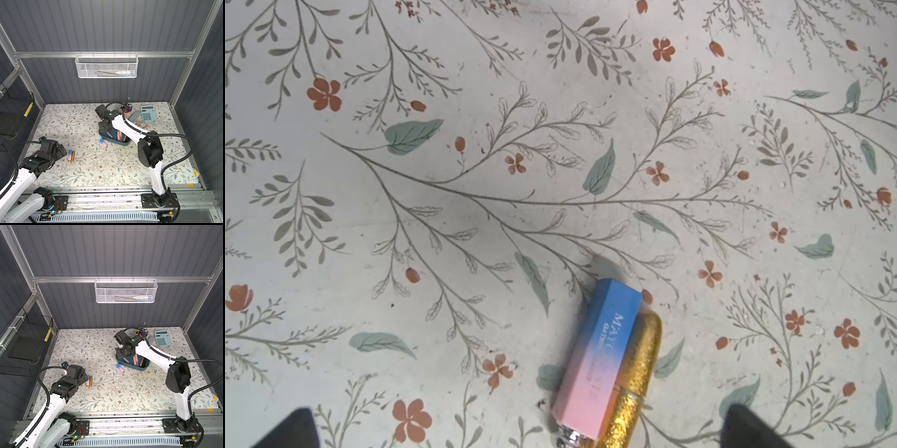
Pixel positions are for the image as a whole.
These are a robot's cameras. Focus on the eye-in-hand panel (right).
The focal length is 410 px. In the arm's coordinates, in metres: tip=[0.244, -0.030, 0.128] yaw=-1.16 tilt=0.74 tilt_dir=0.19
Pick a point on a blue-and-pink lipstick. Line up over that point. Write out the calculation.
Blue-and-pink lipstick: at (596, 361)
Where the gripper would land: (471, 364)
Offset right in the image ≈ 0.059 m
Offset up in the image ≈ 0.002 m
Image right, in the arm's axes = (cos(yaw), sin(yaw)) = (cos(-1.16), sin(-1.16)) = (0.399, -0.917)
Image up, in the arm's axes = (-sin(yaw), cos(yaw)) = (0.917, 0.399)
Move = offset right × image right + offset up × image up = 0.059 × (0.399, -0.917) + 0.002 × (0.917, 0.399) = (0.025, -0.053) m
Target = tip + move = (0.244, -0.030) + (0.025, -0.053) = (0.269, -0.083) m
Length of the move = √(0.025² + (-0.053)²) = 0.059 m
Already lined up (within 0.02 m)? 0.059 ≥ 0.02, so no
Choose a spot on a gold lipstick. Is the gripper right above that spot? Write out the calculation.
Gold lipstick: at (626, 400)
Where the gripper would land: (471, 364)
Offset right in the image ≈ 0.073 m
Offset up in the image ≈ -0.014 m
Image right, in the arm's axes = (cos(yaw), sin(yaw)) = (cos(-1.16), sin(-1.16)) = (0.399, -0.917)
Image up, in the arm's axes = (-sin(yaw), cos(yaw)) = (0.917, 0.399)
Move = offset right × image right + offset up × image up = 0.073 × (0.399, -0.917) + (-0.014) × (0.917, 0.399) = (0.016, -0.073) m
Target = tip + move = (0.244, -0.030) + (0.016, -0.073) = (0.260, -0.103) m
Length of the move = √(0.016² + (-0.073)²) = 0.075 m
Lined up (within 0.02 m)? 0.075 ≥ 0.02, so no
